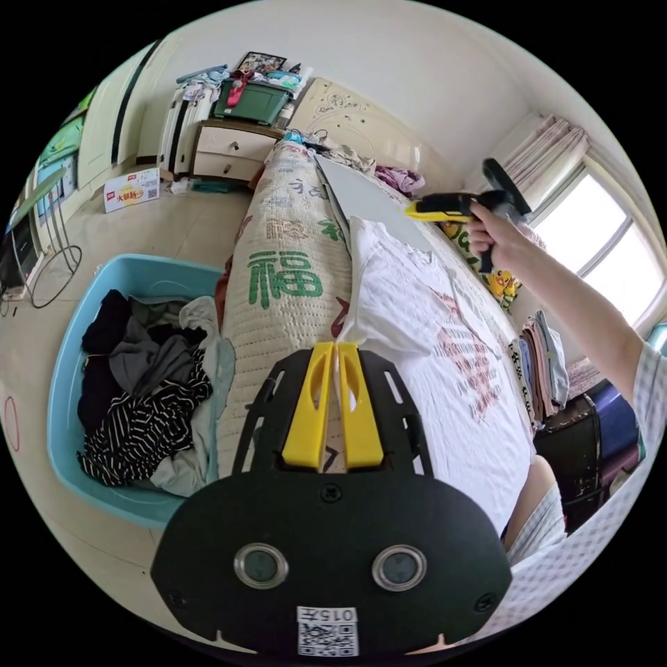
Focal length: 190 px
i need the depth for point [204, 431]
Tell me briefly. Maybe 28.8cm.
Looking at this photo, is point [262, 300] or point [180, 215] farther from where the picture was taken? Tell me briefly. Point [180, 215] sits farther back.
how much farther is point [331, 315] compared to point [228, 464]
Tell me briefly. Approximately 8.6cm.
Could you estimate how far point [279, 222] is from the camera? Tell me briefly. Looks like 28.9cm.
Camera distance of point [212, 287]? Tell me briefly. Its depth is about 40.5cm.
